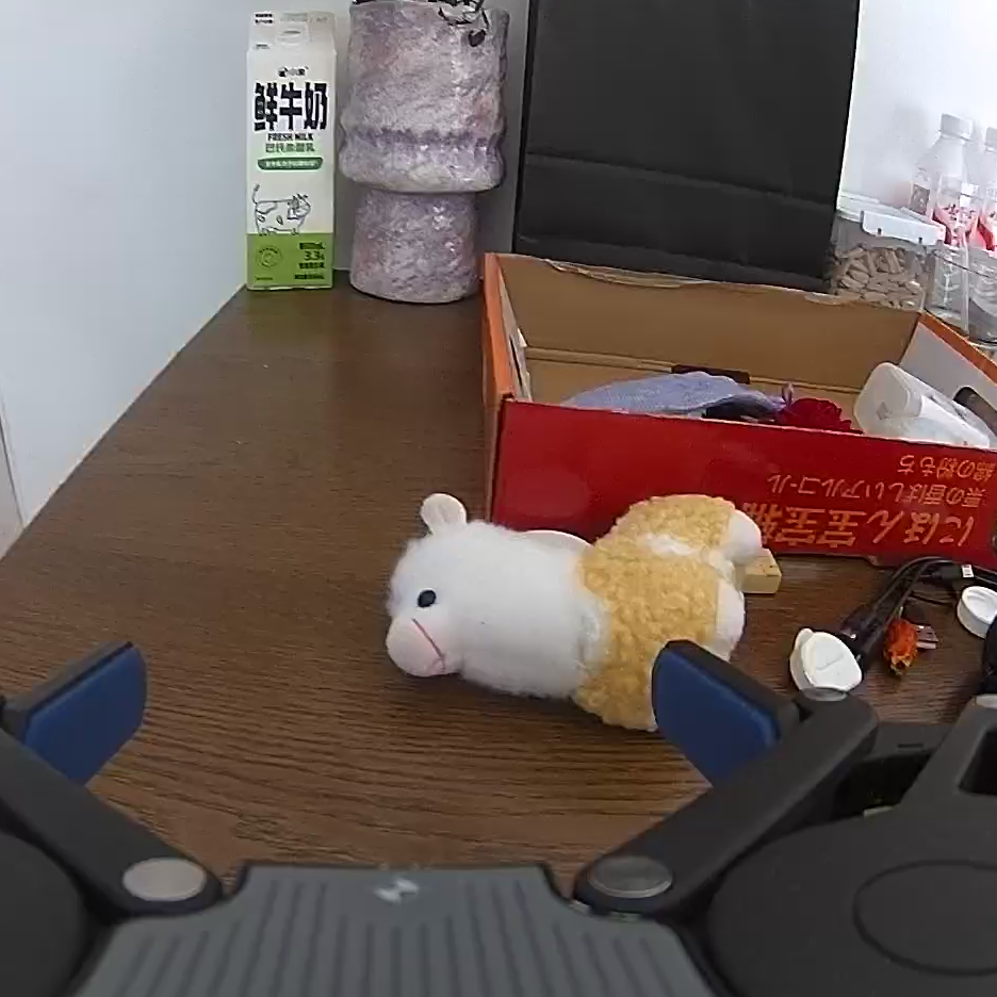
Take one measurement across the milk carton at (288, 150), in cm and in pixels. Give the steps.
Real span ≈ 7.0 cm
Opposite edges: (248, 150), (336, 151)
Span in the image = sqrt((336 - 248)^2 + (151 - 150)^2) = 88 px
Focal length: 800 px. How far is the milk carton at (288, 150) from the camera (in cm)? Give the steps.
Distance = focal length * real span / span in the image = 800 * 7.0 / 88 = 63.6 cm
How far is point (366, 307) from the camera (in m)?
0.618
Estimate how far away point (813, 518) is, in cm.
31.8
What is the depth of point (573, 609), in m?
0.233
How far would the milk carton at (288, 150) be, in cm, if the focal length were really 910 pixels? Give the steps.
Distance = focal length * real span / span in the image = 910 * 7.0 / 88 = 72.4 cm
